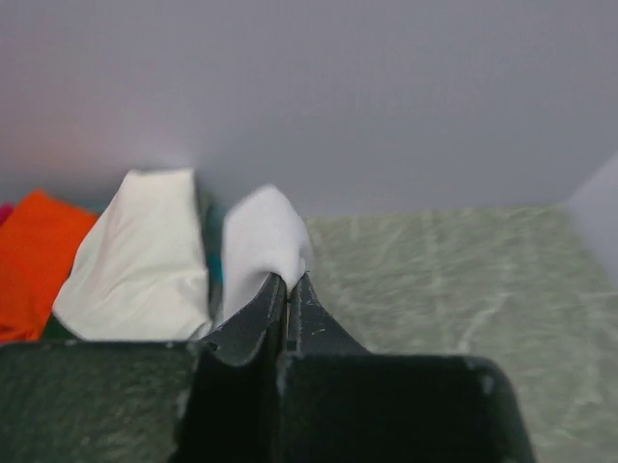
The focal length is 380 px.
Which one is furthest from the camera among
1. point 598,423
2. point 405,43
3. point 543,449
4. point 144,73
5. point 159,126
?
point 598,423

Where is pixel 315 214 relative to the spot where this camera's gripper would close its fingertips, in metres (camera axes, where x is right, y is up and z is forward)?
(0.020, 0.053, 0.548)

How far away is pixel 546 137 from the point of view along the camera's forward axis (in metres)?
0.647

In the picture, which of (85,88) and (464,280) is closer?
(85,88)

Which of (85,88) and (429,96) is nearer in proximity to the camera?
(85,88)

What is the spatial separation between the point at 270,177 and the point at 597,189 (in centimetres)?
68.1

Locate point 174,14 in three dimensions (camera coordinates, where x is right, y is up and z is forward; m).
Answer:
(-0.137, 0.225, 0.384)

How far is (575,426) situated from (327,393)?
706mm

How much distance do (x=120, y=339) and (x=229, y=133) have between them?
292mm

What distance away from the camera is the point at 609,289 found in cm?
71.5

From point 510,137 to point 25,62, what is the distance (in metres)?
0.680

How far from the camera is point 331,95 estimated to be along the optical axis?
50.0 cm

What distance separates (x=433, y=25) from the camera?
44.5 centimetres

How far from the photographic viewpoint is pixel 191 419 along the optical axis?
3.6 centimetres

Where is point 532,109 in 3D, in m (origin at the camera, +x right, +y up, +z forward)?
(0.353, 0.196, 0.587)

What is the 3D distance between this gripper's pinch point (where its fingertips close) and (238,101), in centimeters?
38.9

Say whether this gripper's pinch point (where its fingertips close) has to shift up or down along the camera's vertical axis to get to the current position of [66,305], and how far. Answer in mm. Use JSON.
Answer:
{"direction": "down", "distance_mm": 65}

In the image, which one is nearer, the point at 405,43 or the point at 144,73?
the point at 144,73

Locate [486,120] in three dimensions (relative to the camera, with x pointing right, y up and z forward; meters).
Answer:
(0.280, 0.179, 0.587)

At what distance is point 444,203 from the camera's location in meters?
0.750

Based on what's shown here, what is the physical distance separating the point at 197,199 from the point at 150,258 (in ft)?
0.391

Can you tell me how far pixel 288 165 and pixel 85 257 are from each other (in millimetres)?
308

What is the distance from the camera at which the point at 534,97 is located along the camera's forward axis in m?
0.569

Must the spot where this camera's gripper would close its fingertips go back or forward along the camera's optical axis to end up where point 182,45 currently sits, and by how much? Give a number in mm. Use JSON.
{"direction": "forward", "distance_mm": 262}

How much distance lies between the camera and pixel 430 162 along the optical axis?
643 millimetres

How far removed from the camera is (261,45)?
427 millimetres

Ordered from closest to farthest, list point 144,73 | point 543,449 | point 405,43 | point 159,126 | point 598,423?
point 144,73
point 405,43
point 159,126
point 543,449
point 598,423
